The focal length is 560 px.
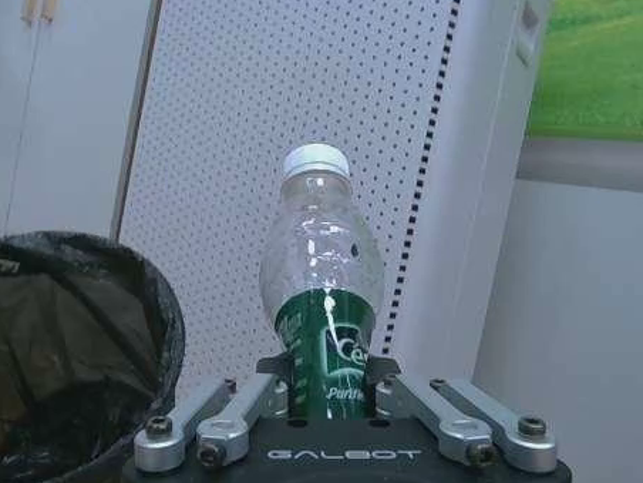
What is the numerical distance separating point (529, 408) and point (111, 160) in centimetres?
90.5

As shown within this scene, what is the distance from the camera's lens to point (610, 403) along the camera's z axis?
987 millimetres

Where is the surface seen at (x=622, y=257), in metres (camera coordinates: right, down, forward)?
(0.525, 0.027, 0.992)

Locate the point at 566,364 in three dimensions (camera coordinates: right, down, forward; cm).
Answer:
(44.7, 22.3, 103.1)

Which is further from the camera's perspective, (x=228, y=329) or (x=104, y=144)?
(x=104, y=144)

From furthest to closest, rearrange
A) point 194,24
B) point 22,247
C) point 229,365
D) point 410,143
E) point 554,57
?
point 554,57 > point 194,24 > point 229,365 > point 410,143 > point 22,247

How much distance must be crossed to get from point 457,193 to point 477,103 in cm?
10.9

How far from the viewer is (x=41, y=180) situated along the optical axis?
1153mm

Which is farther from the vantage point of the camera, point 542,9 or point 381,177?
point 542,9

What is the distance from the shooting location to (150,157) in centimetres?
89.9

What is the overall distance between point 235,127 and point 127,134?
30.7 cm

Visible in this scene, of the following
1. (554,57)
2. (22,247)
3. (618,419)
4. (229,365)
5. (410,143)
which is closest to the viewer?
(22,247)

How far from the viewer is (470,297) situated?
0.78 m

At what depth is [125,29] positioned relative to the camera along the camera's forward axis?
3.352 feet

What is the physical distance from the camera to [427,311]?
0.65m

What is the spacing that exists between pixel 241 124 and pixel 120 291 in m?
0.36

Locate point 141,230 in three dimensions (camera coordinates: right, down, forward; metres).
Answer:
(-0.293, -0.019, 0.896)

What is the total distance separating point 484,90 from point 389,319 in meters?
0.30

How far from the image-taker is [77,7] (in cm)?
111.9

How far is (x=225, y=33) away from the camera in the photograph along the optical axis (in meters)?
0.82

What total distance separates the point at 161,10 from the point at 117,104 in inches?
7.41

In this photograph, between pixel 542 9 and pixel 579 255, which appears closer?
pixel 542 9

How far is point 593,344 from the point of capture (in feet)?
3.31
